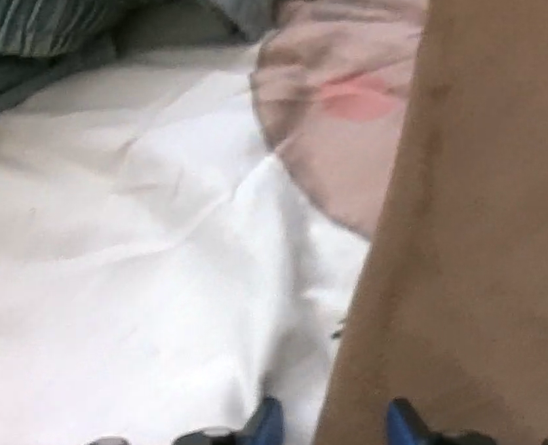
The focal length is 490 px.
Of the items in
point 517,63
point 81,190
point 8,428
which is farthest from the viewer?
point 517,63

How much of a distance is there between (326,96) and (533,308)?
12.7cm

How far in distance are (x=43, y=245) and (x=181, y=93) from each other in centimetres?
8.5

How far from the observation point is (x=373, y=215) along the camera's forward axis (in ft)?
0.611

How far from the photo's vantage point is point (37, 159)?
0.630 ft

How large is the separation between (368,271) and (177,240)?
71 millimetres

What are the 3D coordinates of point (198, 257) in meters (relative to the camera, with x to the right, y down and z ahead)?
(-0.027, 0.012, 0.171)

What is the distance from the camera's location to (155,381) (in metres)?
0.150

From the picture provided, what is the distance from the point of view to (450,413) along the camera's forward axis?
149 millimetres

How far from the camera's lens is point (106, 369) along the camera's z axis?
153mm

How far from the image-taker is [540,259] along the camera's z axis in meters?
0.173

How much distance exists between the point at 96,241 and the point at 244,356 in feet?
0.241

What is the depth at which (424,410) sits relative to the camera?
150 mm

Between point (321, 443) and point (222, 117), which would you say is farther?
point (222, 117)

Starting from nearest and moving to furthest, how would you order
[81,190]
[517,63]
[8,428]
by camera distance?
1. [8,428]
2. [81,190]
3. [517,63]

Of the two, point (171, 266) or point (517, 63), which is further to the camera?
point (517, 63)

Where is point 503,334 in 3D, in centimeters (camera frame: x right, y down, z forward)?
(8.5, 4.0, 16.1)

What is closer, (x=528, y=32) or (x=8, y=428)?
(x=8, y=428)

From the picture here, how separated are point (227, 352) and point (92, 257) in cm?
6.5

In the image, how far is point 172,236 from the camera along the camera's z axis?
17.6cm

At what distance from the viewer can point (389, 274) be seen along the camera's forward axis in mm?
171

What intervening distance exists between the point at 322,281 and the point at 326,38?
0.416 feet

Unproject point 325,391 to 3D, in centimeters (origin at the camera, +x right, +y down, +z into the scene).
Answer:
(1.7, 5.7, 15.4)
